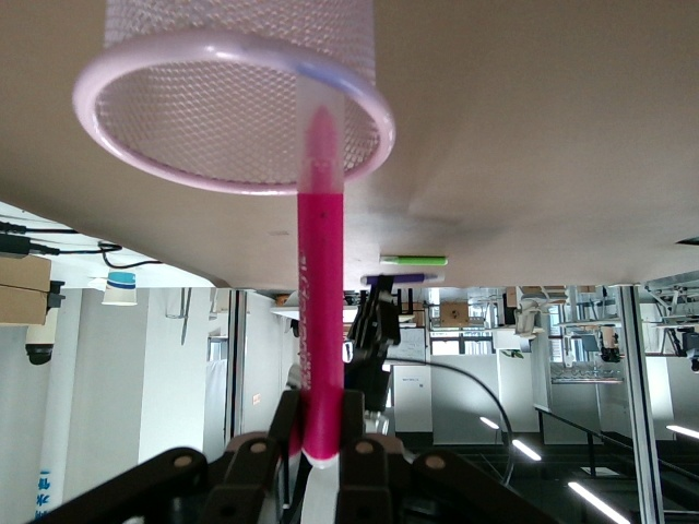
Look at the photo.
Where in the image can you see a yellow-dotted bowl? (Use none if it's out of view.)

none

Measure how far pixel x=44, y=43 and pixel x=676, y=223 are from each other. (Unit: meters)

About 0.705 m

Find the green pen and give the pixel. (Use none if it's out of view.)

x=413, y=261

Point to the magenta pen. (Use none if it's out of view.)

x=320, y=295

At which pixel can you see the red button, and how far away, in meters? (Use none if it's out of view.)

none

